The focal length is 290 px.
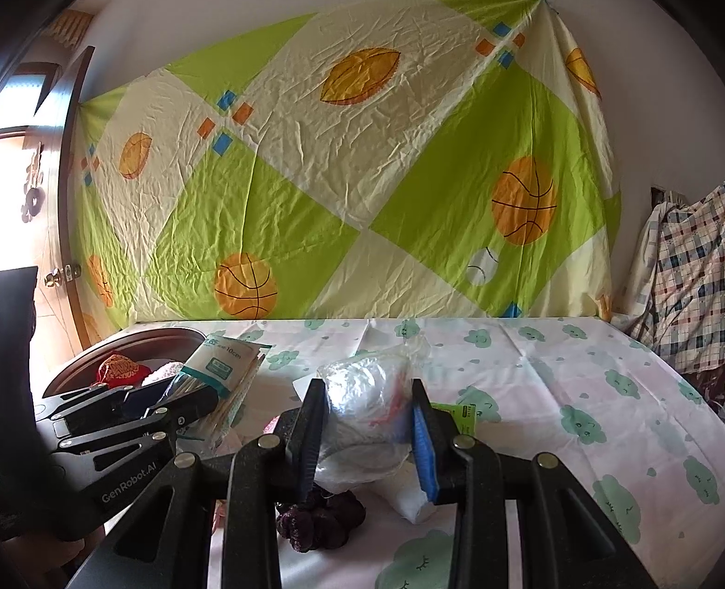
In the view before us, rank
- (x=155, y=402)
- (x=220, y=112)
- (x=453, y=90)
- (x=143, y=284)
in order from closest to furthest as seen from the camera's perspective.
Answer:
(x=155, y=402)
(x=453, y=90)
(x=220, y=112)
(x=143, y=284)

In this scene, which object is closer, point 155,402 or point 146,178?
point 155,402

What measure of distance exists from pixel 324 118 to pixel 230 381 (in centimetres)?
43.9

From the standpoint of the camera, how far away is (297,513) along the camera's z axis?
0.405 feet

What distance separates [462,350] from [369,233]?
24.6cm

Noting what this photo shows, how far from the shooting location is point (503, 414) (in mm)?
238

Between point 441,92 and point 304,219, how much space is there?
33.2 cm

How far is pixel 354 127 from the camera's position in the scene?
42.2 centimetres

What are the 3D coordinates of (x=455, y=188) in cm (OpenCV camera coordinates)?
(15.7, -18.3, 44.6)

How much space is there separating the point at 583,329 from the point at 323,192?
51.6cm

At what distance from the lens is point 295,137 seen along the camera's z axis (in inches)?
17.15

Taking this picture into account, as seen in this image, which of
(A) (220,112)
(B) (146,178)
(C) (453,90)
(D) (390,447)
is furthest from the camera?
(B) (146,178)

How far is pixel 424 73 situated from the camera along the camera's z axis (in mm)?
379

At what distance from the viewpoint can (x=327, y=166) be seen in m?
0.446

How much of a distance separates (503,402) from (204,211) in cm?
58.9

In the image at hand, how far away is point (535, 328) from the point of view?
1.398 feet

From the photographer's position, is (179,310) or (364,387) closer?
(364,387)

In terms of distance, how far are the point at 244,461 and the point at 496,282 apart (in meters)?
0.501

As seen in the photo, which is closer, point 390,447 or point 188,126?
point 390,447

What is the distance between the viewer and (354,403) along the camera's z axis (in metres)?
0.100

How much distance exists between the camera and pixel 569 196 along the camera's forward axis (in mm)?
398

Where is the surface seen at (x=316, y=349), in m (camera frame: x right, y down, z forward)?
(-0.070, 0.083, 0.430)

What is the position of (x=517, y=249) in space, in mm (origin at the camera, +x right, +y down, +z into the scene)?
(275, -84, 451)
